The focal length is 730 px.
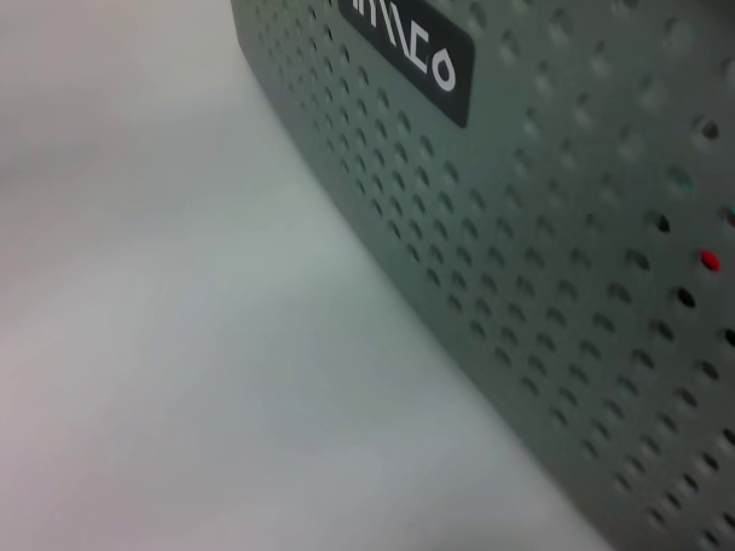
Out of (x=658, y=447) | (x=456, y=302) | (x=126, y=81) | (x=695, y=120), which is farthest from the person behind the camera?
(x=126, y=81)

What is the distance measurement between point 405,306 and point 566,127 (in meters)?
0.120

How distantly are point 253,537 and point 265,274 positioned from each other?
3.40 inches

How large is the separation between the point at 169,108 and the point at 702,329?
23.3 centimetres

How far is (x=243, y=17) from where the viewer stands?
0.894 feet

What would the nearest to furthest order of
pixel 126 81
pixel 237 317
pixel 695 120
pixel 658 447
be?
1. pixel 695 120
2. pixel 658 447
3. pixel 237 317
4. pixel 126 81

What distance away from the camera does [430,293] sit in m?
0.204

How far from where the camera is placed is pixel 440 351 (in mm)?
226

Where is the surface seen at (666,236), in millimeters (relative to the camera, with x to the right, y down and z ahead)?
(48, -6, 116)

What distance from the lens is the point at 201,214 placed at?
0.861 ft

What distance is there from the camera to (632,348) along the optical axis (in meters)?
0.137

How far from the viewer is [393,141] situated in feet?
0.610

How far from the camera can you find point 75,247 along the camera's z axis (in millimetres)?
253

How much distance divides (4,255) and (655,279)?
0.699ft

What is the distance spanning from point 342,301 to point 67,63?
0.167 m

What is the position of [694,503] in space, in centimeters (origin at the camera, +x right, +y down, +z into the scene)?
(6.4, 4.4, 14.3)

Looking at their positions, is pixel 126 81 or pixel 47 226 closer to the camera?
pixel 47 226

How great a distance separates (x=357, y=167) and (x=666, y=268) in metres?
0.112

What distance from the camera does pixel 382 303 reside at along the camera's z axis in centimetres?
24.0

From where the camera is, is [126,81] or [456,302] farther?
[126,81]

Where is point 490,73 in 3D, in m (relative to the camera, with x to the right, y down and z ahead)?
(0.023, -0.038, 0.137)

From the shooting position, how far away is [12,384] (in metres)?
0.222

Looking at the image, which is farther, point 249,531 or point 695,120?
point 249,531
